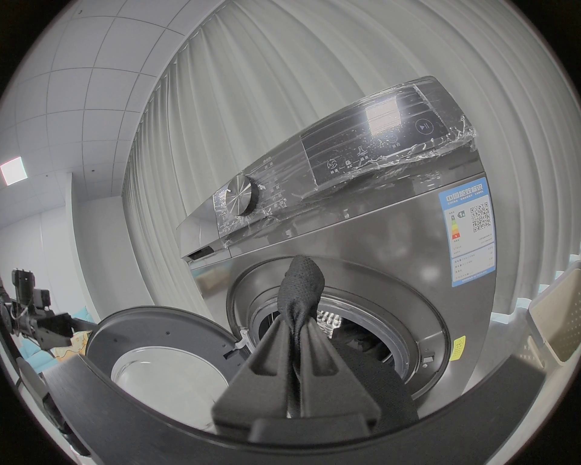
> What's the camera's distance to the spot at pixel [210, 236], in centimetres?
27.4
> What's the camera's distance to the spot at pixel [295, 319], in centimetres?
7.2
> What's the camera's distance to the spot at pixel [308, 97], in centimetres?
52.2
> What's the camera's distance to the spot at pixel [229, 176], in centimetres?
79.1
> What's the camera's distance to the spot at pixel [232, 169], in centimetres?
80.1
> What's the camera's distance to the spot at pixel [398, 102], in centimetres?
11.4
